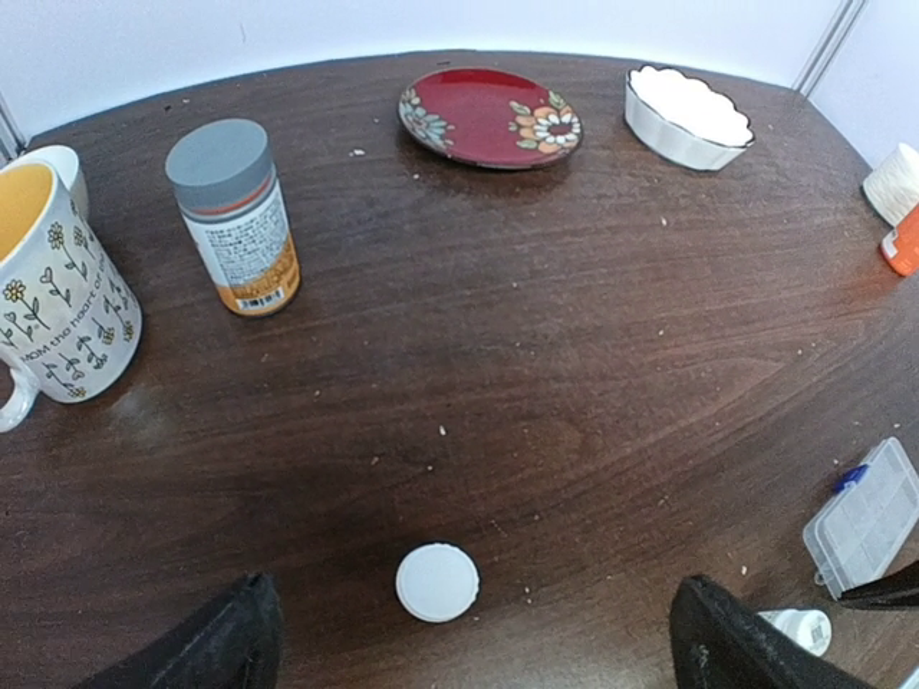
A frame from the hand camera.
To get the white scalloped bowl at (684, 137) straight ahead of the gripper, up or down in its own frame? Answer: Up.
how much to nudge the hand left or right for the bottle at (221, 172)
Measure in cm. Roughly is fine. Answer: Left: 11cm.
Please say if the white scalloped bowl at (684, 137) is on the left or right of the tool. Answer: Right.
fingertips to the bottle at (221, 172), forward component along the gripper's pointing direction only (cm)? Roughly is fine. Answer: 14cm.
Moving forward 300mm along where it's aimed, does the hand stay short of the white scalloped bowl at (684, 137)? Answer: Yes.
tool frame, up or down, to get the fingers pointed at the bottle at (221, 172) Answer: Up.
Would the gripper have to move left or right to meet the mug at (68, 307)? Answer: Left.
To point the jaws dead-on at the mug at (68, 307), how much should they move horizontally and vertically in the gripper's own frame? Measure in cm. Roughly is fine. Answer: Left: 20cm, up: 4cm.
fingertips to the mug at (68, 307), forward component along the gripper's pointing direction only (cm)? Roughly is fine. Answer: 11cm.
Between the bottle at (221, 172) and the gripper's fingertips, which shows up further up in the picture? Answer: The bottle at (221, 172).
